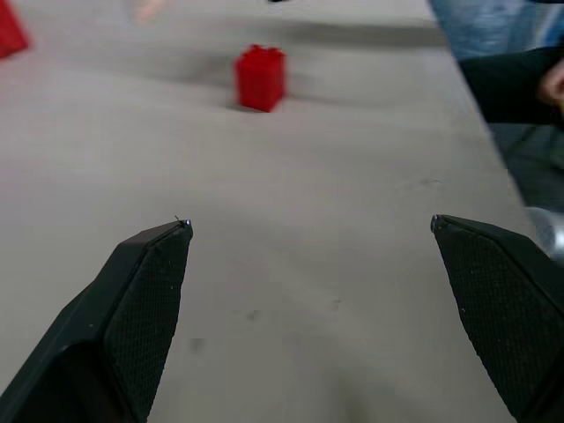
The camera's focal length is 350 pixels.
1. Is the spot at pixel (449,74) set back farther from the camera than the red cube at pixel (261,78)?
yes
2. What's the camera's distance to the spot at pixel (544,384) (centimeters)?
6.1
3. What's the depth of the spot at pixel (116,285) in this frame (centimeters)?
6.4
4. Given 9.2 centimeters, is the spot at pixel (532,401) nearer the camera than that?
yes
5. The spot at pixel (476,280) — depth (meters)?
0.080
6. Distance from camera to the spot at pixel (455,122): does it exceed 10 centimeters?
yes
